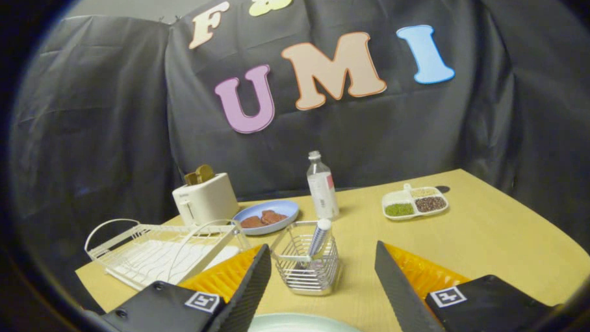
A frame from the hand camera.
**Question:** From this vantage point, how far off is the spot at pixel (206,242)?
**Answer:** The spot at pixel (206,242) sits about 53.2 centimetres away.

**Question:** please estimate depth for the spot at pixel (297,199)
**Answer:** Estimated at 73.3 centimetres.

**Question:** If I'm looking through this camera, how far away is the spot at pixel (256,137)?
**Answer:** It's about 94.3 centimetres away.

